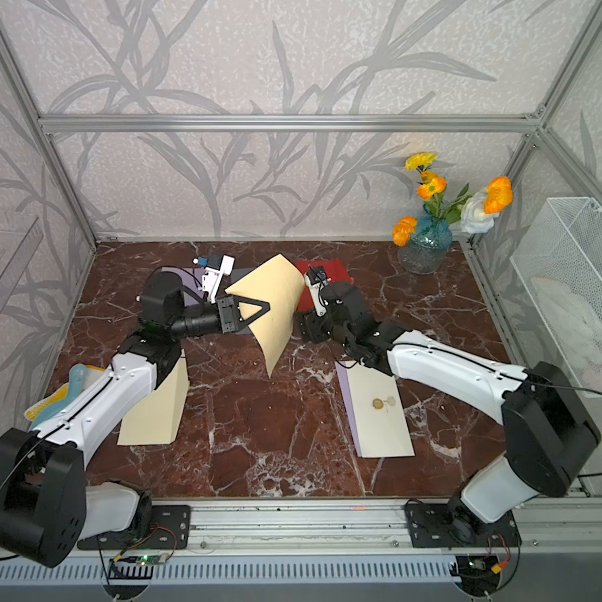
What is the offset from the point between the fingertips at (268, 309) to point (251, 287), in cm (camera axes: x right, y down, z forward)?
-3.1, -4.1, 0.3
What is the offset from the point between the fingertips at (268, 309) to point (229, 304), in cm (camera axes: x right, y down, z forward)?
-6.6, -1.4, -6.4
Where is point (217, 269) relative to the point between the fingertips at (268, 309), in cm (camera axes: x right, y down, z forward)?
-9.1, -7.4, -2.6
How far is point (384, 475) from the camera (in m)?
0.814
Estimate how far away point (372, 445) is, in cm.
84.7
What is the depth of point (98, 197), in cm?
114.9
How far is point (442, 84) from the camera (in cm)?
91.7
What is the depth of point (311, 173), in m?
1.098
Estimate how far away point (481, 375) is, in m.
0.507
